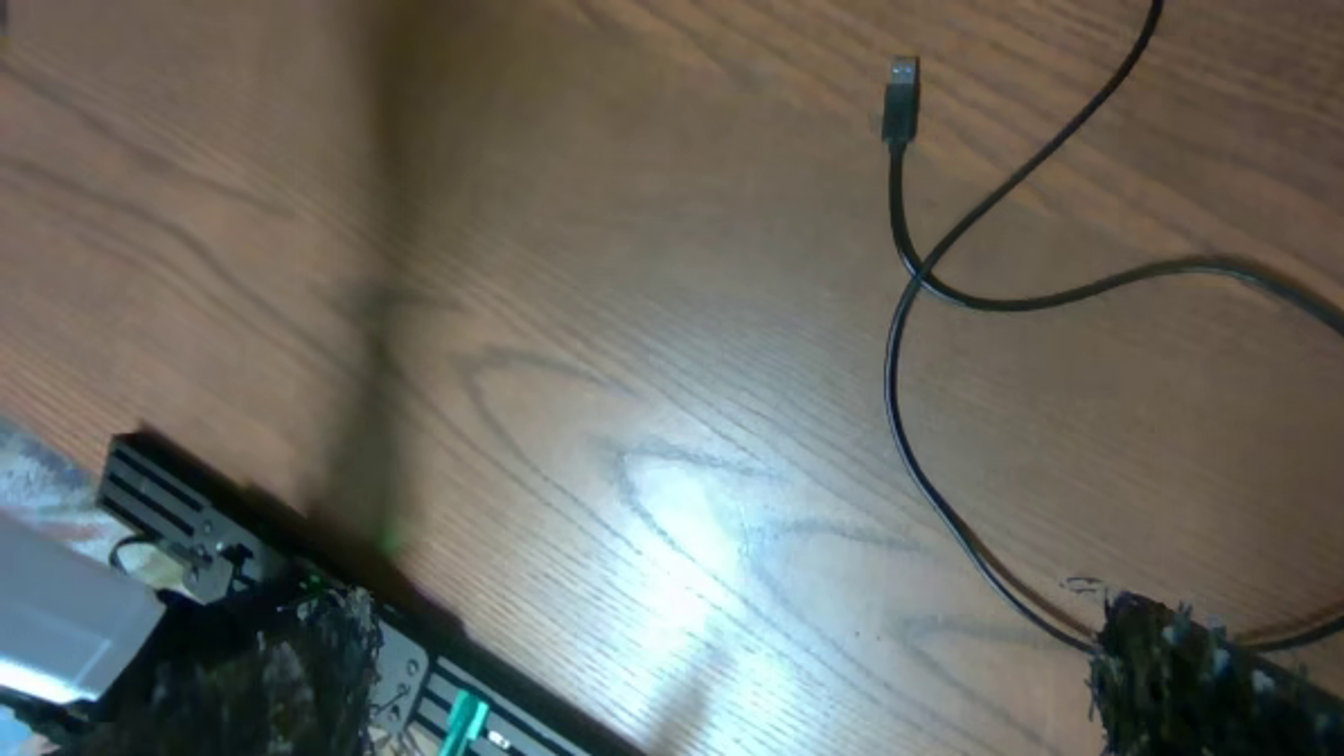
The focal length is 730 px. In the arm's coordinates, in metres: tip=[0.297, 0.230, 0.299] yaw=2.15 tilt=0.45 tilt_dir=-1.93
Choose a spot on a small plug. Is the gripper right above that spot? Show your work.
Small plug: pixel (905, 80)
Where the gripper would land: (877, 428)
Offset right in the image ≈ 0.011 m
Offset up in the image ≈ 0.176 m
Image right, in the arm's axes = (cos(yaw), sin(yaw)) = (cos(2.15), sin(2.15)) = (-0.547, 0.837)
Image up, in the arm's axes = (-sin(yaw), cos(yaw)) = (-0.837, -0.547)
Move = offset right × image right + offset up × image up = 0.011 × (-0.547, 0.837) + 0.176 × (-0.837, -0.547) = (-0.153, -0.087) m
New position = tip + move = (0.297, 0.230) + (-0.153, -0.087) = (0.144, 0.143) m
Distance to move = √((-0.153)² + (-0.087)²) = 0.176 m
Lined up (within 0.02 m)? 0.176 ≥ 0.02, so no
